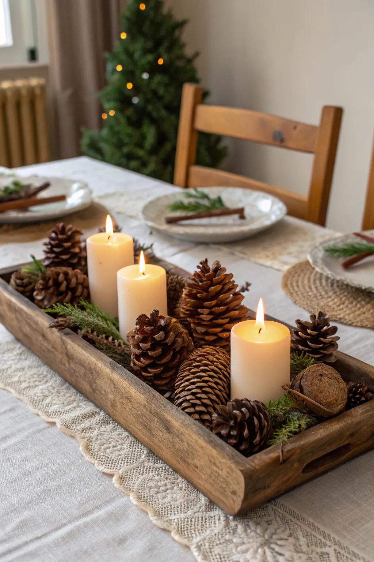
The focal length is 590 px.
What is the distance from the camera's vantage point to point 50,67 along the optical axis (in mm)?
3145

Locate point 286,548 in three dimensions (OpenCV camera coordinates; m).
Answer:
(0.08, 0.22, 0.49)

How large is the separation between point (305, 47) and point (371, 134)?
516mm

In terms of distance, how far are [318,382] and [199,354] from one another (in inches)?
5.3

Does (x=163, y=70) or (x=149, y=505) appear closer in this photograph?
(x=149, y=505)

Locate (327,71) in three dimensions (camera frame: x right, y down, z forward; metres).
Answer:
(0.62, -0.92, 2.59)

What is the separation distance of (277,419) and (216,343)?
0.53 feet

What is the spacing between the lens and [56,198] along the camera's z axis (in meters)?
1.31

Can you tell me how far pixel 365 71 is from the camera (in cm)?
243

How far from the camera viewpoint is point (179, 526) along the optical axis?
0.51m

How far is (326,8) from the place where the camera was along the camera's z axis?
251 cm

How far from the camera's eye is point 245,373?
570 millimetres

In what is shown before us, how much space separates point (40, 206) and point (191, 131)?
0.58 meters

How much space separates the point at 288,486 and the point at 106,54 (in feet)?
8.56

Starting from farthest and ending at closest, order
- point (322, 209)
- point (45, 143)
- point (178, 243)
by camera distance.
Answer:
point (45, 143)
point (322, 209)
point (178, 243)

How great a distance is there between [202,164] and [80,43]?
1.00 m

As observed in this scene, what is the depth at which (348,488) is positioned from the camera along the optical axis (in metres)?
0.54

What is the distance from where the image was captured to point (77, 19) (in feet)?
10.00

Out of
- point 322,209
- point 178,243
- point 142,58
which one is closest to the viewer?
point 178,243

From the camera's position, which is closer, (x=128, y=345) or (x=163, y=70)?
(x=128, y=345)

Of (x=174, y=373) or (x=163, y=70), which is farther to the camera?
(x=163, y=70)

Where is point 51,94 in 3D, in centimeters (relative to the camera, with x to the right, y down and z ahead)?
(-74, -102, 323)

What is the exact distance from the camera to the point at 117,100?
2.77 metres
